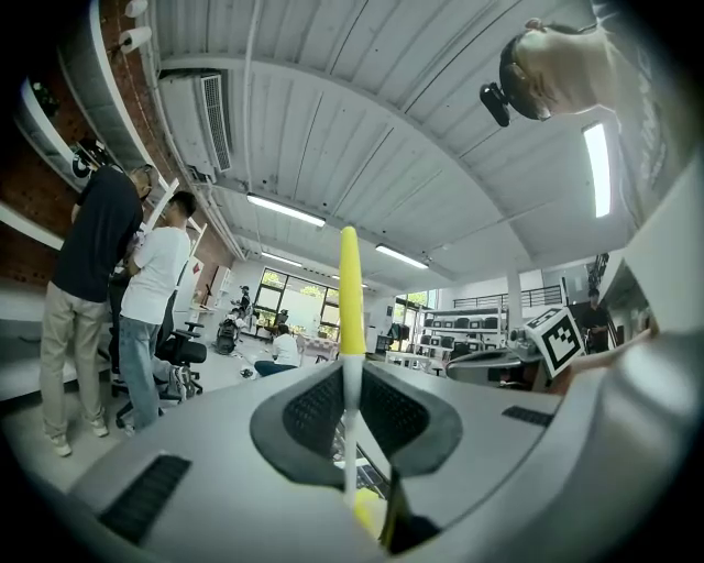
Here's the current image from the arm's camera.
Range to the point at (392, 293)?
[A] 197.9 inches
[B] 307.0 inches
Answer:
A
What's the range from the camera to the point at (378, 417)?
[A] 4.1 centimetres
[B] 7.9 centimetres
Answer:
B
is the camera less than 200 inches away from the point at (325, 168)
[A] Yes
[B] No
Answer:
A
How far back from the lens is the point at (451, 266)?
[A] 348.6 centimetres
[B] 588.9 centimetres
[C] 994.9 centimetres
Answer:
A
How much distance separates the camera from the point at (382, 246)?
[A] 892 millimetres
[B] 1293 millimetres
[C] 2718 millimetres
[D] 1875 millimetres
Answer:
C
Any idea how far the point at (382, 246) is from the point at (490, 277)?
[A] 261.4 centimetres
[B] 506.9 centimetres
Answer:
A
